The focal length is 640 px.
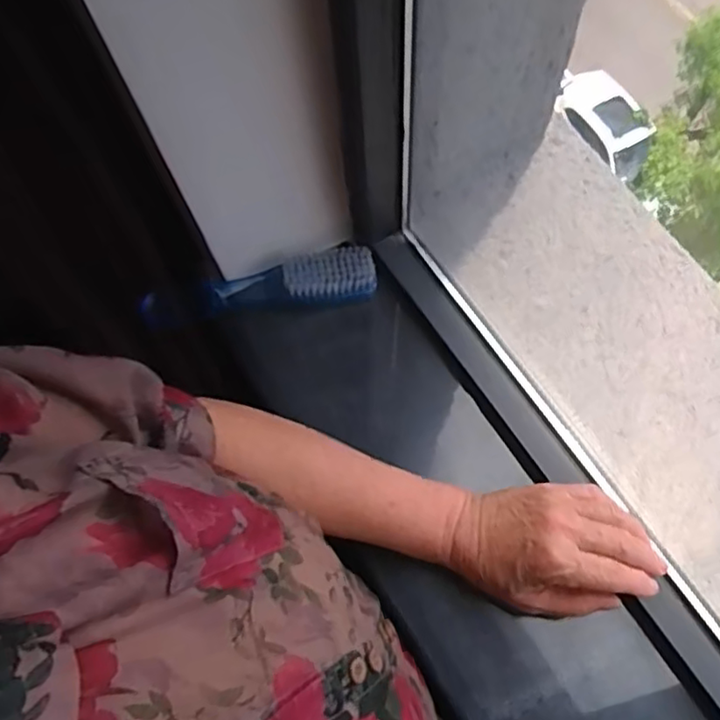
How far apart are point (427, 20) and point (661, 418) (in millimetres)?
361

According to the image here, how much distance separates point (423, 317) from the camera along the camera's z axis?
531 millimetres

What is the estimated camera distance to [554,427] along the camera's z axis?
48.2cm

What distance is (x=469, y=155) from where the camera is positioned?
23.63 inches

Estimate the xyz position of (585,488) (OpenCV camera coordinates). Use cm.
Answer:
(15.5, 8.8, 42.5)

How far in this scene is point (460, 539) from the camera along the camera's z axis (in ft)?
1.390

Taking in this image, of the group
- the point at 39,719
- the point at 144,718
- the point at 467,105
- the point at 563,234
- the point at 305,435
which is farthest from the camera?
the point at 563,234

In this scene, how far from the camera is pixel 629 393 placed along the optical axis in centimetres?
53.9

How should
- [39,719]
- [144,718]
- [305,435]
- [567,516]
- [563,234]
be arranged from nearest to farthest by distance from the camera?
[39,719] < [144,718] < [567,516] < [305,435] < [563,234]

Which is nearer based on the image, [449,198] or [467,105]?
[467,105]

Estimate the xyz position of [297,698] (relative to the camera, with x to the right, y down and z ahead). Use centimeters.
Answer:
(-2.7, 15.0, 28.0)

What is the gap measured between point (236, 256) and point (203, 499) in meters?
0.338

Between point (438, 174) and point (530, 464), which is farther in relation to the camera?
point (438, 174)

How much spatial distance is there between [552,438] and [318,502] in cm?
18.6

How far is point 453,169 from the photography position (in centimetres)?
59.9

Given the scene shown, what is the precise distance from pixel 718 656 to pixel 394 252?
387 millimetres

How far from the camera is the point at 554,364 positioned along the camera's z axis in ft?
1.811

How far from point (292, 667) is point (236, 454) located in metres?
0.150

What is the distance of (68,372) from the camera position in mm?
347

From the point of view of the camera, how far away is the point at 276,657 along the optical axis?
289mm

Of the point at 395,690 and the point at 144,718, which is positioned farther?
the point at 395,690

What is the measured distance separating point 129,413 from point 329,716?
0.184m

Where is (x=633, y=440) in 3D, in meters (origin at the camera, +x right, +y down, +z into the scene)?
(0.233, 0.068, 0.524)
